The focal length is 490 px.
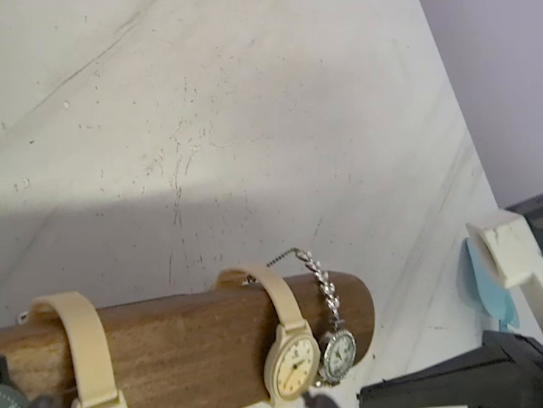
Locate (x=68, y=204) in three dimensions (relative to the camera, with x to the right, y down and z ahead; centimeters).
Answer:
(-12.0, 0.0, 27.8)

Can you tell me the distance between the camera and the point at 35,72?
278mm

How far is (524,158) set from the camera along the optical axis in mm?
707

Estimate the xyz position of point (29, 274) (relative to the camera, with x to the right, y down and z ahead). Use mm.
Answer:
(-131, 35, 255)

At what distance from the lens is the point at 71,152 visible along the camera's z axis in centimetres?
28.5

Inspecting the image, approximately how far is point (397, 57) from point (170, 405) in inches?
19.32

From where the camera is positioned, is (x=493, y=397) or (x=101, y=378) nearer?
(x=101, y=378)

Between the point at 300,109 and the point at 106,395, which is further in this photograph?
the point at 300,109

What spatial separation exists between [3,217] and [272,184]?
0.211 metres

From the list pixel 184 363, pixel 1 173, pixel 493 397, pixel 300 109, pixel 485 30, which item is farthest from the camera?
pixel 485 30

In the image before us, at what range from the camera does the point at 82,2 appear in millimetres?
311

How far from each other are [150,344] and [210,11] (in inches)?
10.97

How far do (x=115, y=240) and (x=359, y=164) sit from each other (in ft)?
0.890

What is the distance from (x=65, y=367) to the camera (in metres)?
0.178

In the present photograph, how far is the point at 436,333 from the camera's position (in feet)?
1.689

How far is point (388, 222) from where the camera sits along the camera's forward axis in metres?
0.504

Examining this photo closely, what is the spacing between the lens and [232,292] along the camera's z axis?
244 mm

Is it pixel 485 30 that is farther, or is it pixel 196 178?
pixel 485 30

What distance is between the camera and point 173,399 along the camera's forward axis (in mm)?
215

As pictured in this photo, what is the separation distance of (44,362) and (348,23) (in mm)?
469

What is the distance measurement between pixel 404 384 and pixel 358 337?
0.031 meters

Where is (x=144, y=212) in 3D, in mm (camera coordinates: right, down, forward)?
(-84, 5, 313)

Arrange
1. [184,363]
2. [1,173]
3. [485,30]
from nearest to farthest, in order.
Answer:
[184,363] → [1,173] → [485,30]
